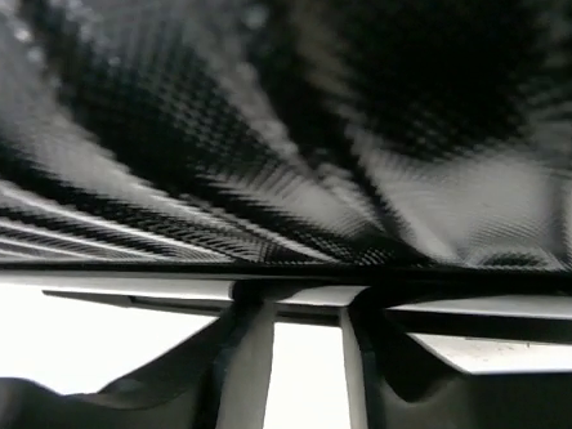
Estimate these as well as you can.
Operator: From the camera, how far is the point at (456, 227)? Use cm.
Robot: 7.7
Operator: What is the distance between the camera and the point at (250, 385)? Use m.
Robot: 0.106
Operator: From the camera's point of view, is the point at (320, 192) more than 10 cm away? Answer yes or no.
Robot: no
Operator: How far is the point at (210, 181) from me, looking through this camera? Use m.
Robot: 0.073
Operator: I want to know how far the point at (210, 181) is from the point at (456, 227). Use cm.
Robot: 3.8
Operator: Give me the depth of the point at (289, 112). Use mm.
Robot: 57
